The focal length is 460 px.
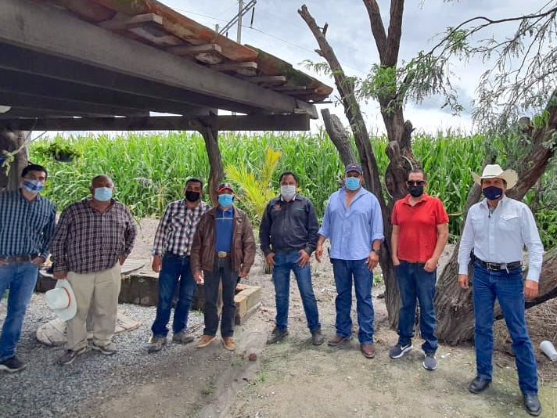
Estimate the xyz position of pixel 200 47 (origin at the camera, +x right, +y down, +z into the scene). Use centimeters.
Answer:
(-51, -108, 315)

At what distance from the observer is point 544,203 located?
188 inches

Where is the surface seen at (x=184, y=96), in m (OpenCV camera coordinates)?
(-0.85, -1.04, 4.38)

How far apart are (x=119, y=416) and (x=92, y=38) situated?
2604 mm

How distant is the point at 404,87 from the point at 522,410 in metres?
3.04

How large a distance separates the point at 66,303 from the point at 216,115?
241cm

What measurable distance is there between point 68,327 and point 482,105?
4350 mm

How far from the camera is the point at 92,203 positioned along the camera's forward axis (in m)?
4.50

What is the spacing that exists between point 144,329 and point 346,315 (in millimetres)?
2303

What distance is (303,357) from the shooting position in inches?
169

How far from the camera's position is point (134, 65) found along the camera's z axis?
2.97m

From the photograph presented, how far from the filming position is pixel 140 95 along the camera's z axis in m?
4.52

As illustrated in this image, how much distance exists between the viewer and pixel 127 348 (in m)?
4.75

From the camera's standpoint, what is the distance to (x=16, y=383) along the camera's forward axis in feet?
13.4

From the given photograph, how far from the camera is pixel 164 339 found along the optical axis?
4779 millimetres

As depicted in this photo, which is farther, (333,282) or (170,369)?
(333,282)

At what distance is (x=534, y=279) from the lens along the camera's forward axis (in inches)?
124

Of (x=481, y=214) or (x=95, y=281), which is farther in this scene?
(x=95, y=281)

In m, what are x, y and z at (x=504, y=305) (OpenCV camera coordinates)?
(1.69, 0.73, 3.29)

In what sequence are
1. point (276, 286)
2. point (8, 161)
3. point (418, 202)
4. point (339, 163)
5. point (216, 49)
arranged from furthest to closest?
point (339, 163), point (8, 161), point (276, 286), point (418, 202), point (216, 49)

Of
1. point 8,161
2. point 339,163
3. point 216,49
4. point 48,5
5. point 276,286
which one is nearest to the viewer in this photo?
point 48,5

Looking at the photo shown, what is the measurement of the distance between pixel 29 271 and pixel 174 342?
148 centimetres

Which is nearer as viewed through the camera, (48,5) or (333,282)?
(48,5)
